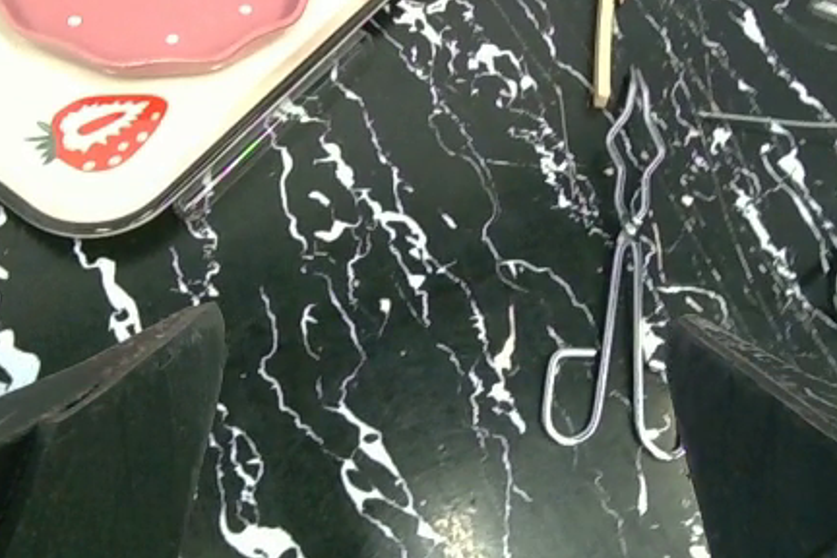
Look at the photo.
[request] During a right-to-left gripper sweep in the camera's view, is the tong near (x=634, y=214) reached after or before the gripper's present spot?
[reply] before
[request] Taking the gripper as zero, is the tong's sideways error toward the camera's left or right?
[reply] right
